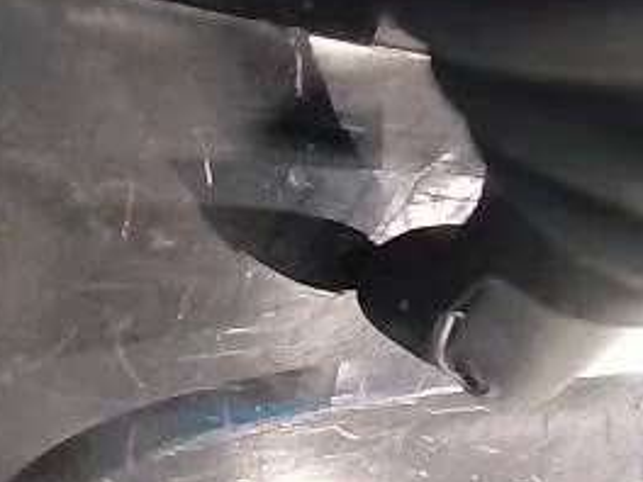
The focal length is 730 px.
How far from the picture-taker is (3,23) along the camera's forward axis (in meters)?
0.084

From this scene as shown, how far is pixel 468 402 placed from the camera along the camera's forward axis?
0.127m

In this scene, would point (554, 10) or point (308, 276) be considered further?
point (308, 276)

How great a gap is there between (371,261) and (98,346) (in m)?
0.038

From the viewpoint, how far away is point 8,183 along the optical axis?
88 mm

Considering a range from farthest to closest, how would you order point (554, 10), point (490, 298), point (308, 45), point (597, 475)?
point (597, 475), point (308, 45), point (490, 298), point (554, 10)

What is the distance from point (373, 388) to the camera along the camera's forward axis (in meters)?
0.117

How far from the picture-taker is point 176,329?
100mm

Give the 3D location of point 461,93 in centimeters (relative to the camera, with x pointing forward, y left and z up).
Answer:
(6.6, -1.2, 1.2)

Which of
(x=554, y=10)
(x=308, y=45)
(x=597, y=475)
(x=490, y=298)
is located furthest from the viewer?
(x=597, y=475)

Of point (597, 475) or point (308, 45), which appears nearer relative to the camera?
point (308, 45)

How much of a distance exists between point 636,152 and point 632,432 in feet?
0.355

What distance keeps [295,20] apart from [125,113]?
2.4cm

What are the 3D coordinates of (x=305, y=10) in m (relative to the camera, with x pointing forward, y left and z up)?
(0.091, 0.002, 0.027)

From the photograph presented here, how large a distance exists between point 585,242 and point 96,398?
6.3 cm

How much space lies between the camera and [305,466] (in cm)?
11.1

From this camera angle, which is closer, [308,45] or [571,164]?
[571,164]

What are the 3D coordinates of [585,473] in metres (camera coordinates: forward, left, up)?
(0.142, -0.050, -0.045)

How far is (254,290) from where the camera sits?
10.5 cm

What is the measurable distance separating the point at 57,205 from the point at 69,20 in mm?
22

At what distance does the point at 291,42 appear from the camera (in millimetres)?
100

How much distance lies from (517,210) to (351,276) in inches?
1.72

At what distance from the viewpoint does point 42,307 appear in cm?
9.1
